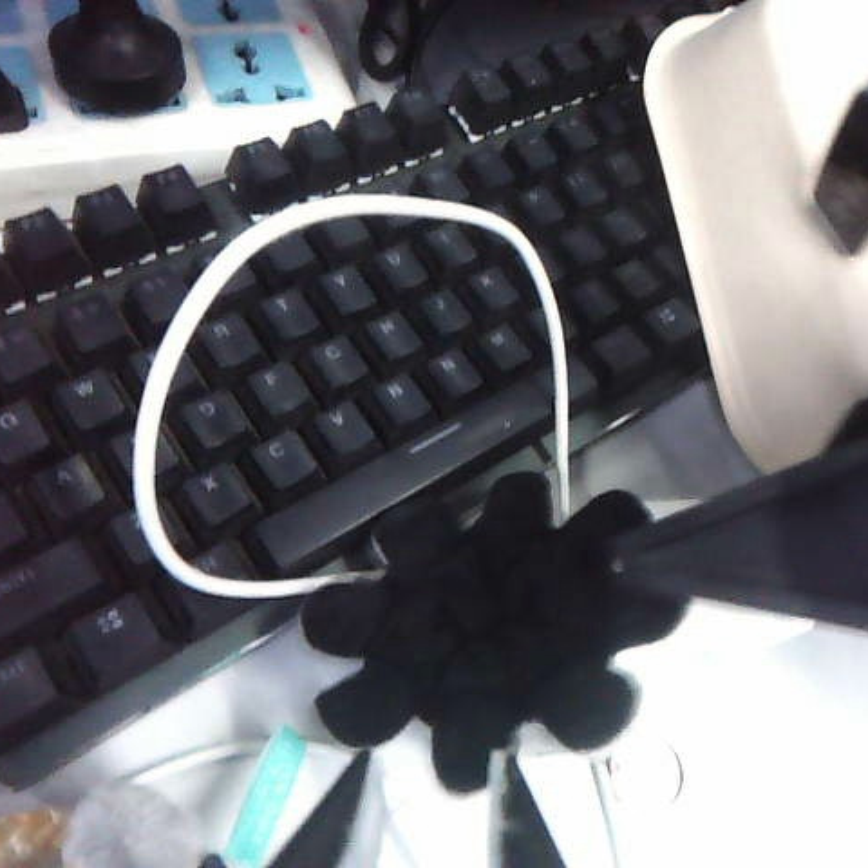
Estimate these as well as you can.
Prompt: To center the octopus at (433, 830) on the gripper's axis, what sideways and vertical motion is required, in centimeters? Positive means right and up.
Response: [-1.4, -12.3]

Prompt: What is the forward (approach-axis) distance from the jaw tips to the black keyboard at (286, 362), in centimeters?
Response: 14.8

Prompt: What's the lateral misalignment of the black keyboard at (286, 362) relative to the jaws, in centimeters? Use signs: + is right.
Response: -5.7

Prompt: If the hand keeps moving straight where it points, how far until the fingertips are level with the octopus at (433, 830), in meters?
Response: 0.079

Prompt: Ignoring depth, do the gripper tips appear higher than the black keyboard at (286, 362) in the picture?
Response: no

